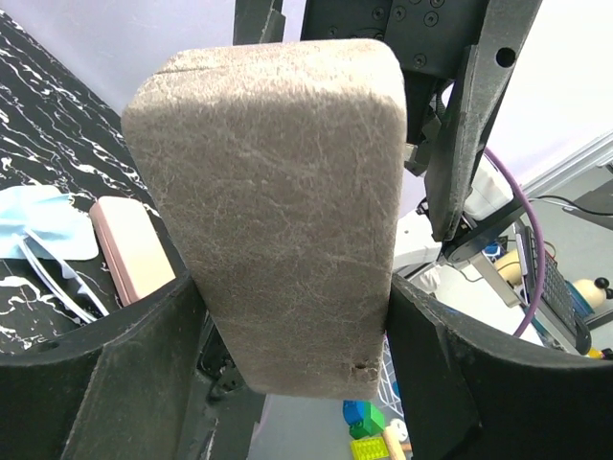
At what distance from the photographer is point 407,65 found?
0.18 metres

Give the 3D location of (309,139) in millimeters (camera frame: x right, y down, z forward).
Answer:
(2, -20, 82)

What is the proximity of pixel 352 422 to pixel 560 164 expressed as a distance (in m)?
0.59

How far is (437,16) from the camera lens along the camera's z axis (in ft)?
0.56

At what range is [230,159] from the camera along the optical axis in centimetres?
8.7

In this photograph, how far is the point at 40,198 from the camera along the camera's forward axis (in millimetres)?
446

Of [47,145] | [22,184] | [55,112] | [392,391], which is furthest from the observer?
[392,391]

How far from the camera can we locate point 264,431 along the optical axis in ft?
1.64

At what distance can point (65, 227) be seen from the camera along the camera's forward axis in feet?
1.46

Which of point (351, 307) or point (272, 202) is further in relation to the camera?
point (351, 307)

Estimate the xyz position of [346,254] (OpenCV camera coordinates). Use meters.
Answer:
(0.013, 0.006, 0.105)

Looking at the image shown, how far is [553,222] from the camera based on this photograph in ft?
9.45

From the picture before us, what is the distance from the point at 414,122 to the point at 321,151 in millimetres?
139

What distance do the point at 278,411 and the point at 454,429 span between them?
509 millimetres

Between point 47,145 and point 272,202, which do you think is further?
point 47,145

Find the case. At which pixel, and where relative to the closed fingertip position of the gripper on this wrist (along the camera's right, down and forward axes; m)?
(278, 219), offset (-0.004, -0.022, -0.051)

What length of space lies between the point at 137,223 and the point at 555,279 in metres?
0.77

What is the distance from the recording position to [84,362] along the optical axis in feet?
0.21
